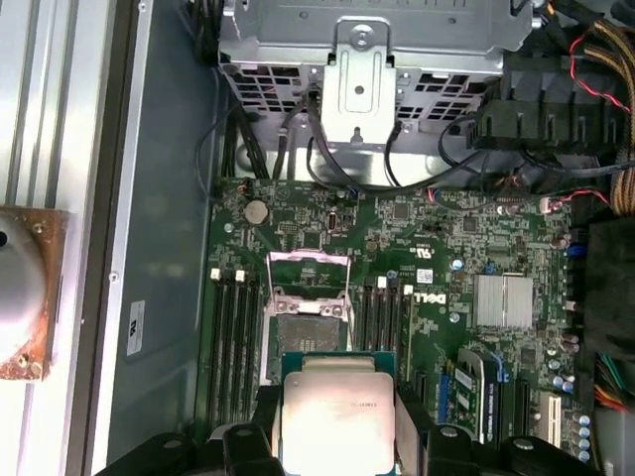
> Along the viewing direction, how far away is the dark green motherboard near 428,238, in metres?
The depth is 0.332m.
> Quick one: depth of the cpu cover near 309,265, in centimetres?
About 33.4cm from the camera.
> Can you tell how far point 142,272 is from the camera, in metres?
Somewhere near 0.229m.
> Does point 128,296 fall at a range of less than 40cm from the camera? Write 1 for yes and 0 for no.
1
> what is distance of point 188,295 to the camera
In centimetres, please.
About 30.5cm.
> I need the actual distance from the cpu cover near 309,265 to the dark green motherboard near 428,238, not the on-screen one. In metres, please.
Looks like 0.103m.
